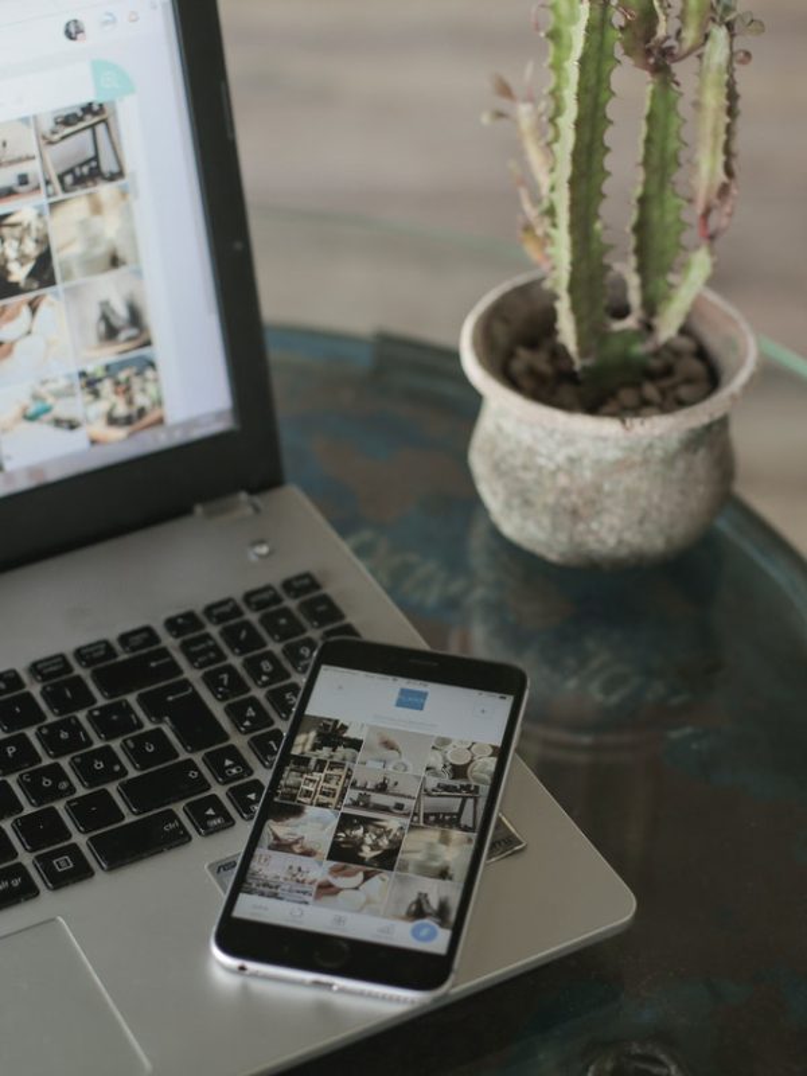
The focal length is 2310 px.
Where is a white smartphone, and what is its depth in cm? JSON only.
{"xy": [374, 822], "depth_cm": 78.1}
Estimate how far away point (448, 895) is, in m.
0.759
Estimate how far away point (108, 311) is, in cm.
85.2
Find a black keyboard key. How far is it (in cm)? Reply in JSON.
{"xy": [139, 839], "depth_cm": 78.5}
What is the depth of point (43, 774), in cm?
80.5
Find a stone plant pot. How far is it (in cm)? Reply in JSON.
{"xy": [597, 453], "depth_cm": 87.5}
